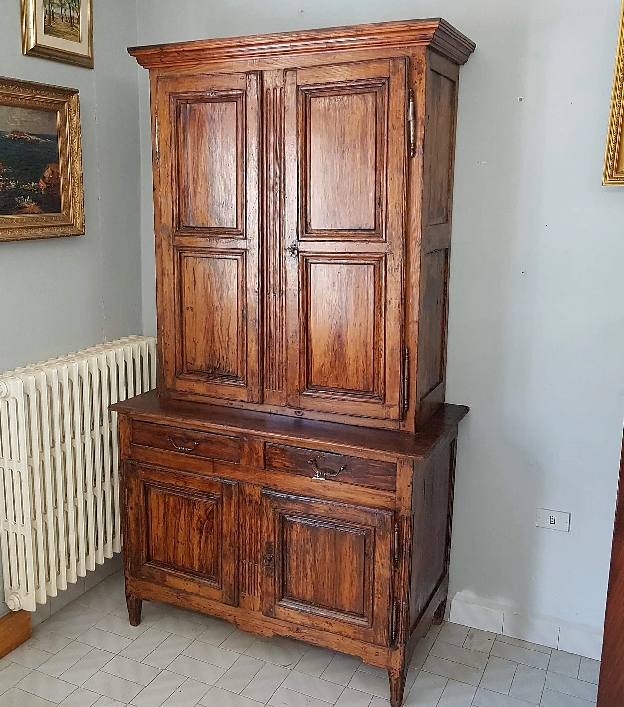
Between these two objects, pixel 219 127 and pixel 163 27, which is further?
pixel 163 27

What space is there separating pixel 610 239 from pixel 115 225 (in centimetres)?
186

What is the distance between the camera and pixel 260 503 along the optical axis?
2.37 meters

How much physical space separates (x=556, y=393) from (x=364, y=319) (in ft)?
2.39

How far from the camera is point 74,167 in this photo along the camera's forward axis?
2625 mm

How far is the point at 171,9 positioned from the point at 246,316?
1.34 meters

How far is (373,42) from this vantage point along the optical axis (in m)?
2.09

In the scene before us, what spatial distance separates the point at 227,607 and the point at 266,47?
1.86m

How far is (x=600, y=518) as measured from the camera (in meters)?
2.45

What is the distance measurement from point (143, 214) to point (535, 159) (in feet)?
5.25

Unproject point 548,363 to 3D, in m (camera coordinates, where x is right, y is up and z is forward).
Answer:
(0.80, -0.03, 2.43)

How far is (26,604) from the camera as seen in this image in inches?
97.2

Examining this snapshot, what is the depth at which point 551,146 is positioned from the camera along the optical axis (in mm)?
2330

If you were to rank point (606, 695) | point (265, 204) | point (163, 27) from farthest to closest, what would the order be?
point (163, 27) > point (265, 204) > point (606, 695)

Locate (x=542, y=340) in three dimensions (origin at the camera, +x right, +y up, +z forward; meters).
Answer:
(0.78, 0.04, 2.43)

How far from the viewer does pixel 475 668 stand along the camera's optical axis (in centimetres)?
244

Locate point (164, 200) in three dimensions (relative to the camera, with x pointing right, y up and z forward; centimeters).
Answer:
(-52, 54, 251)

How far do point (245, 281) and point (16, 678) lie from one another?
1526 mm

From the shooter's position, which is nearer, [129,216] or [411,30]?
[411,30]

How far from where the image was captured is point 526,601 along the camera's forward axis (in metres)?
2.61

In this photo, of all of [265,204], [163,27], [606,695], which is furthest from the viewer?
[163,27]

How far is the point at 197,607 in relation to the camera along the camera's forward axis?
255 cm

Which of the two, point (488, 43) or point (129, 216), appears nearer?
point (488, 43)
